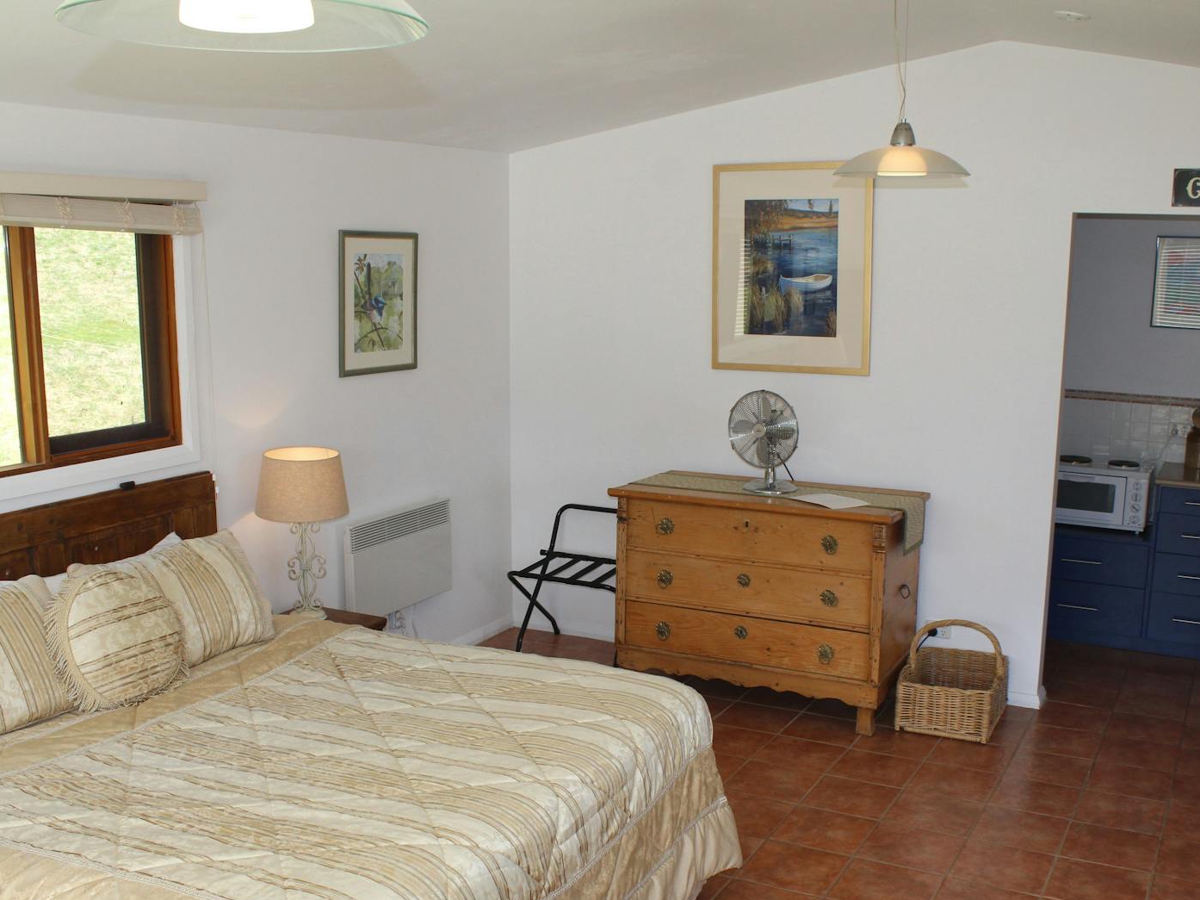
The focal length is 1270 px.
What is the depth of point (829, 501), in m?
5.023
